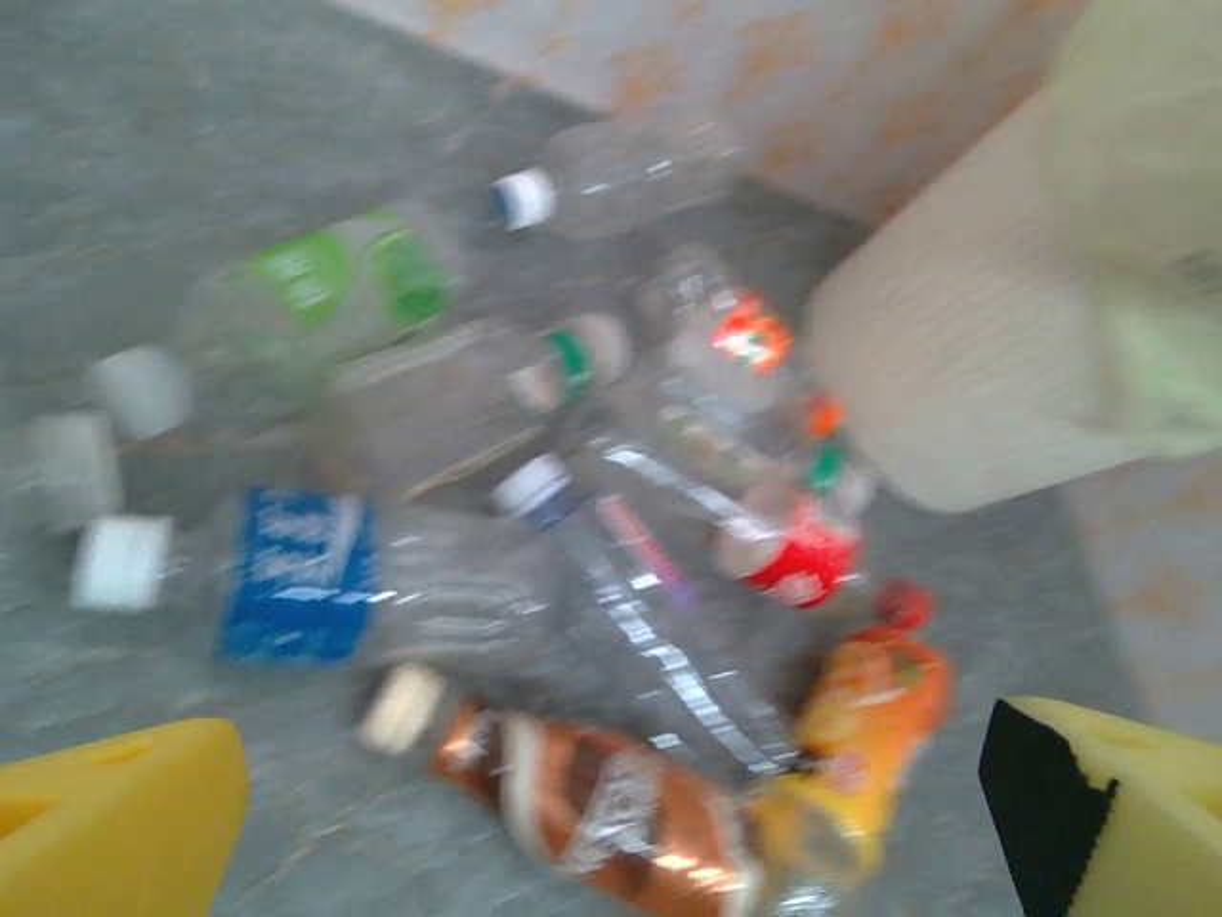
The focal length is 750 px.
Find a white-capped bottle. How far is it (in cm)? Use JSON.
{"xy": [608, 176], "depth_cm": 44.7}
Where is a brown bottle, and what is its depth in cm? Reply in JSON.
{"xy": [592, 801], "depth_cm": 27.9}
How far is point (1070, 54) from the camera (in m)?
0.409
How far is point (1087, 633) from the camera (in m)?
0.616
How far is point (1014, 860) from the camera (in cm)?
8.6
